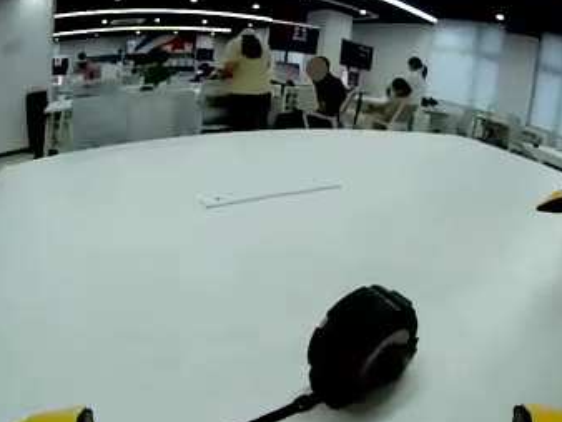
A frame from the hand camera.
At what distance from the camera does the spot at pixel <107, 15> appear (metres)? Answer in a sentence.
Measured from the camera, the spot at pixel <107, 15> is 5.737 m away.

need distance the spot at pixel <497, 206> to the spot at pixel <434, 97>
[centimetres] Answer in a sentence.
The actual distance between the spot at pixel <497, 206> and the spot at pixel <434, 97> is close to 640.5 cm.

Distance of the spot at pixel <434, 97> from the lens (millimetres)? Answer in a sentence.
Looking through the camera, the spot at pixel <434, 97> is about 6185 mm away.

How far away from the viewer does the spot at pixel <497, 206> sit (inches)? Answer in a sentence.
The spot at pixel <497, 206> lies at roughly 28.0 in from the camera.

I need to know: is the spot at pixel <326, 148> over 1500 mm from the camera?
nope

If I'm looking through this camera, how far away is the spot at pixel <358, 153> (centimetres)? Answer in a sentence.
Relative to the camera, the spot at pixel <358, 153> sits at a depth of 103.3 cm.

